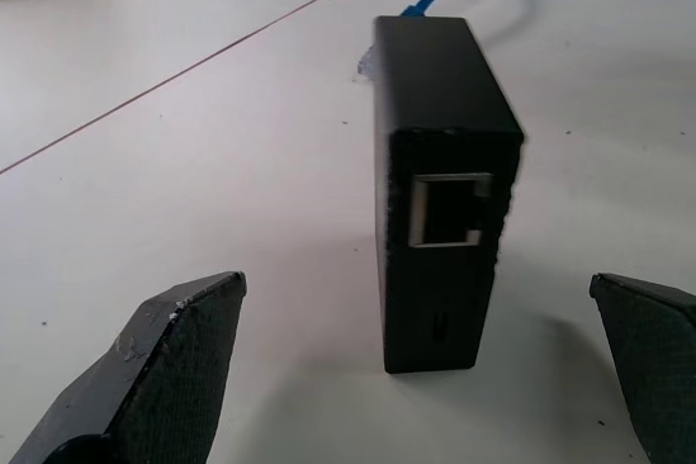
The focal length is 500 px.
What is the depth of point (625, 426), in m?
0.094
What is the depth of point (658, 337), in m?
0.079
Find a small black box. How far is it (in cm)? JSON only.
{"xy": [439, 185], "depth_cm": 7.5}
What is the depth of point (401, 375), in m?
0.105
